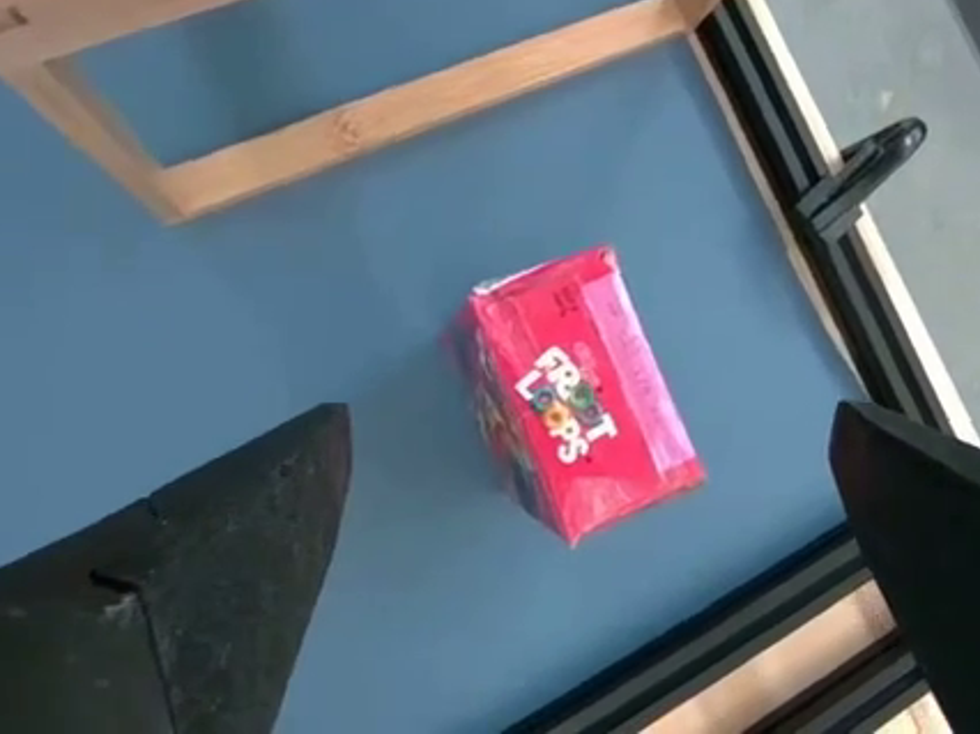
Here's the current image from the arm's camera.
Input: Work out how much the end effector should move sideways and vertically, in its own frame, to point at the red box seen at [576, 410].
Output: Right: 0.1 cm, then down: 3.7 cm.
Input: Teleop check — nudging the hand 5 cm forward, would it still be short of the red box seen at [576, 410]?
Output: Yes.
